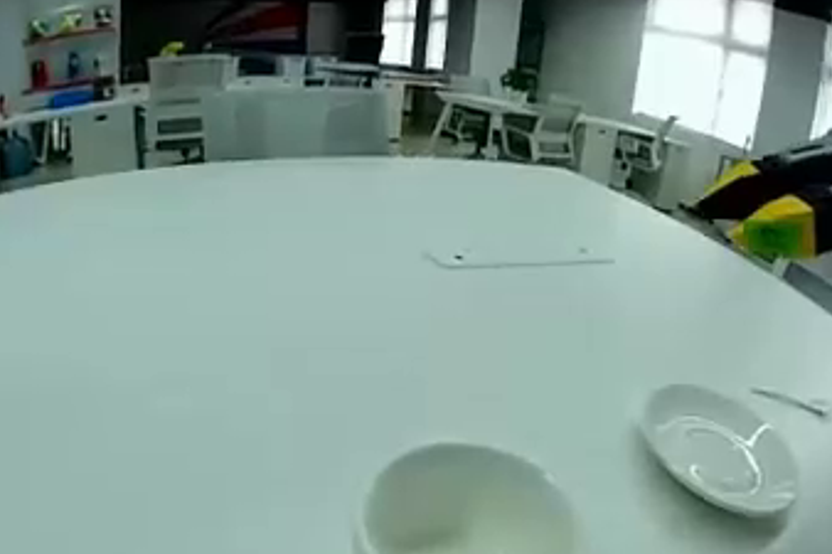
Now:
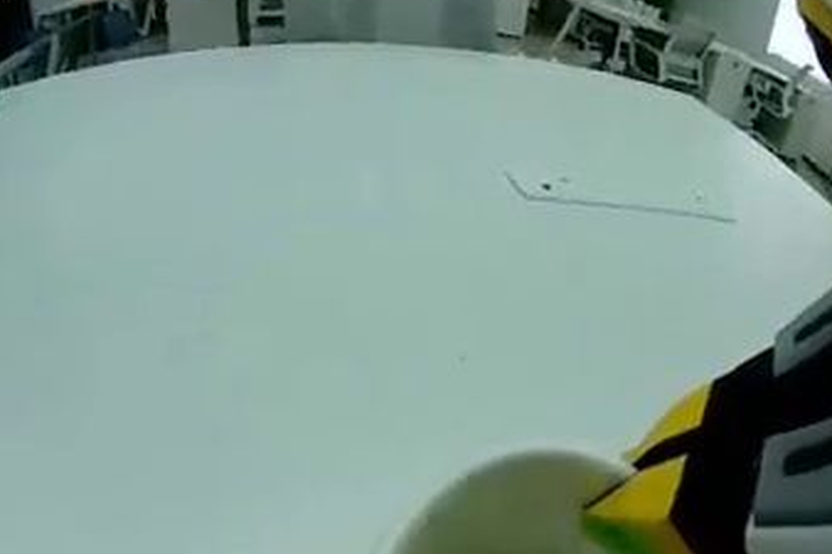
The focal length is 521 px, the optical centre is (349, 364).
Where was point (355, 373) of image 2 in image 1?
[351, 395]
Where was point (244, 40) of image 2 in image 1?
[142, 165]
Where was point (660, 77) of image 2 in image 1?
[534, 157]
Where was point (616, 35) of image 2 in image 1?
[488, 124]
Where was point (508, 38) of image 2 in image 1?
[390, 141]
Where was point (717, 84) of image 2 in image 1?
[588, 153]
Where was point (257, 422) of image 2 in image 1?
[287, 435]
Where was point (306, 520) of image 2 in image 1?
[348, 492]
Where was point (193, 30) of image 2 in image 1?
[95, 157]
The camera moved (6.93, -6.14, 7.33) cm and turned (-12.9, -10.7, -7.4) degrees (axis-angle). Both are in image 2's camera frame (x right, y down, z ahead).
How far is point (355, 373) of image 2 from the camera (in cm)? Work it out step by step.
Match in image 1: (351, 395)
Lens distortion: small
With the camera's turn undone = (351, 395) rotated by (12.9, 10.7, 7.4) degrees = (454, 283)
Disparity in x = 454 - 355 = 99 px
Pixels from centre = 454 - 349 = 105 px
Depth = (focal length × move right - pixels from centre × move ahead) / disparity = (521 × 6.93 - 105 × 7.33) / 99 = (3610.53 - 769.65) / 99 = 2840.88 / 99 = 28.7 cm
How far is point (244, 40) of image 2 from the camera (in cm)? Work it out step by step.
Match in image 1: (142, 165)
Lens distortion: too large to triangulate
Depth by eye ≈ 257.4 cm
